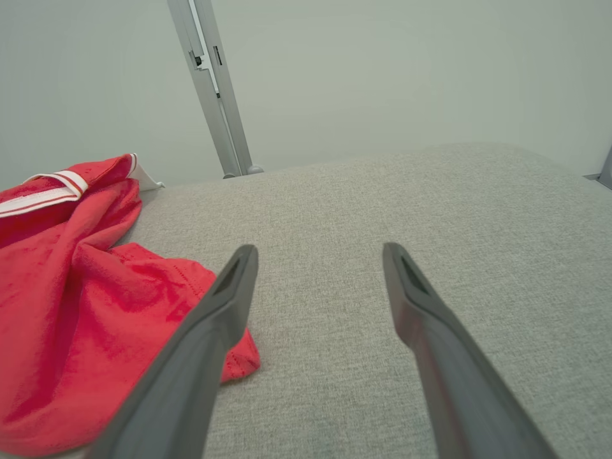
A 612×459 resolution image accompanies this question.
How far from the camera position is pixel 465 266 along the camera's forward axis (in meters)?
0.23

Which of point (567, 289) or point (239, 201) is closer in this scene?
point (567, 289)

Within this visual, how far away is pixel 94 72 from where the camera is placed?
24.05 inches

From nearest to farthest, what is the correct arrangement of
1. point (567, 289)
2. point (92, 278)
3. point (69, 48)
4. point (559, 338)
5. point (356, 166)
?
point (559, 338) → point (567, 289) → point (92, 278) → point (356, 166) → point (69, 48)

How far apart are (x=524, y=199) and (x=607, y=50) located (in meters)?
0.69

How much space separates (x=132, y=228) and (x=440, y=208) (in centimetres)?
31.3

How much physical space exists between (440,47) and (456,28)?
4.4cm

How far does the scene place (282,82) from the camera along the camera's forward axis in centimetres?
66.0

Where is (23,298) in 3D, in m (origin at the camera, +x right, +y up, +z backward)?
(-0.194, -0.047, -0.210)

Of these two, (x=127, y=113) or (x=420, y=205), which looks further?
(x=127, y=113)

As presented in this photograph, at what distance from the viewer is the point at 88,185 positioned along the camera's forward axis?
323mm

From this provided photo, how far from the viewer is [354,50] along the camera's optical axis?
633 mm

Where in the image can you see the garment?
(29, 306)

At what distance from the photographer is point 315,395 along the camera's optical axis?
169mm

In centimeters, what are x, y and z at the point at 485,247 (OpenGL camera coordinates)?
(13.9, -1.4, -24.1)

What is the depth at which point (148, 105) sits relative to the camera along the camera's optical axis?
656 mm

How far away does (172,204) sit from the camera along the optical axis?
37.6cm

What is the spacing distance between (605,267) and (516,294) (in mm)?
76
